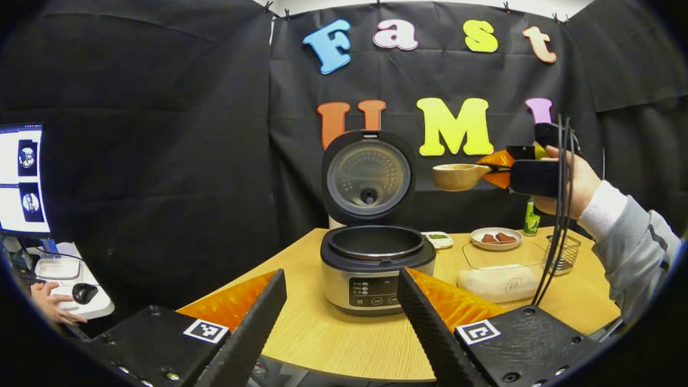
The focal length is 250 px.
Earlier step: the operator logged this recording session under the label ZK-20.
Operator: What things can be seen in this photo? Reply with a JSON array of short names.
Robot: ["rice cooker", "wooden table", "ladle-like scoop", "plate with brown food", "wire basket", "green can", "colourful letters", "black curtain", "computer mouse", "monitor", "gripper jaws", "hands"]
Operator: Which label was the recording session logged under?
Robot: ZK-20
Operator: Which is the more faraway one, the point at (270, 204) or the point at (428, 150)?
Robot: the point at (270, 204)
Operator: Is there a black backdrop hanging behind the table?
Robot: Yes, a black backdrop hangs behind the table.
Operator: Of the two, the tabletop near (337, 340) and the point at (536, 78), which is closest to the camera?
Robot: the tabletop near (337, 340)
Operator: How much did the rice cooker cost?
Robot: I can't tell the rice cooker's price from this photo.
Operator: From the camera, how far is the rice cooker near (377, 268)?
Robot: roughly 379mm
